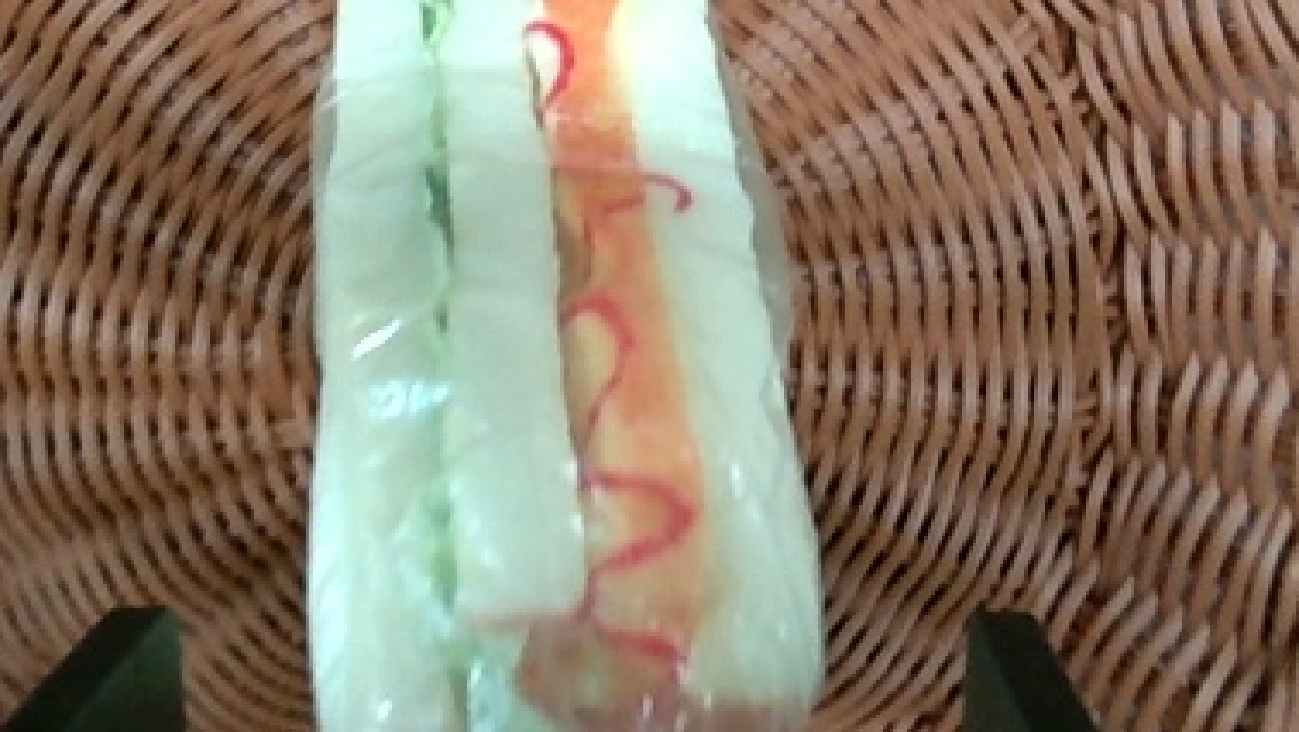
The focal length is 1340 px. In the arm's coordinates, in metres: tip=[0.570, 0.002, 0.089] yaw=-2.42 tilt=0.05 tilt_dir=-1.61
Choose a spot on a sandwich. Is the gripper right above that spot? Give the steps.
Sandwich: at (554, 362)
Spot straight below the gripper: (584, 633)
Error right in the image ~ -0.002 m
Error up in the image ~ 0.040 m
Image right, in the arm's axes = (cos(yaw), sin(yaw)) = (cos(-2.42), sin(-2.42)) = (-0.751, -0.661)
Image up, in the arm's axes = (-sin(yaw), cos(yaw)) = (0.661, -0.751)
Move = error right * image right + error up * image up = -0.002 * (-0.751, -0.661) + 0.040 * (0.661, -0.751) = (0.028, -0.029) m
Target = tip + move = (0.570, 0.002) + (0.028, -0.029) = (0.598, -0.027) m
Distance to move = sqrt(0.028**2 + (-0.029)**2) = 0.040 m
Lined up (within 0.02 m)? 0.040 >= 0.02, so no
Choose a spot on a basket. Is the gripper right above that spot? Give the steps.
Basket: at (1122, 228)
Spot straight below the gripper: (584, 633)
Error right in the image ~ 0.095 m
Error up in the image ~ 0.038 m
Image right, in the arm's axes = (cos(yaw), sin(yaw)) = (cos(-2.42), sin(-2.42)) = (-0.751, -0.661)
Image up, in the arm's axes = (-sin(yaw), cos(yaw)) = (0.661, -0.751)
Move = error right * image right + error up * image up = 0.095 * (-0.751, -0.661) + 0.038 * (0.661, -0.751) = (-0.046, -0.091) m
Target = tip + move = (0.570, 0.002) + (-0.046, -0.091) = (0.524, -0.089) m
Distance to move = sqrt((-0.046)**2 + (-0.091)**2) = 0.102 m
Lined up (within 0.02 m)? 0.102 >= 0.02, so no
